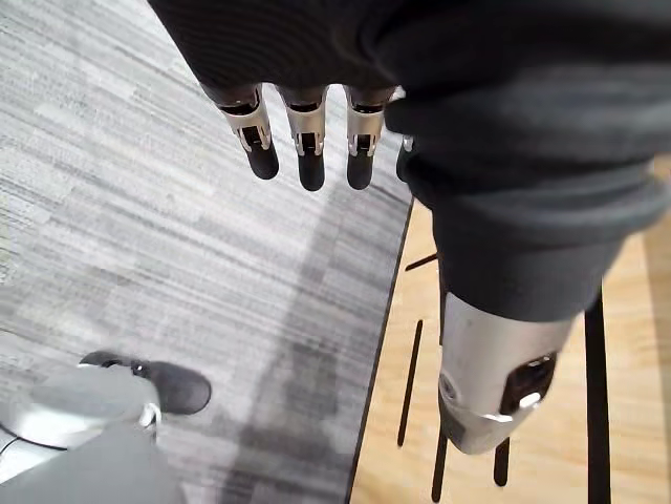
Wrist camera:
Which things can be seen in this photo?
Robotic fingers with black tips, a dark covering over the hand, a streaked floor, a wooden surface with black lines, and a pale rounded object with a dark part.
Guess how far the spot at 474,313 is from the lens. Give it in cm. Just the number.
7.2
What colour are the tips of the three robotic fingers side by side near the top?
Black
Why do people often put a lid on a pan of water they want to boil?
The lid keeps heat in, so the water boils sooner.
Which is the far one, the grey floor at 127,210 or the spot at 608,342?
grey floor at 127,210
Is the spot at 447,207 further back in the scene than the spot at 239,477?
no
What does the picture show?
A robotic hand in a dark covering reaches down over a streaked floor and the edge of a wooden surface.
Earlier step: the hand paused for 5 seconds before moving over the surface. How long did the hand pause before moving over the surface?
5 seconds
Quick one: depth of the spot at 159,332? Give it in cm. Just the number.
53.4
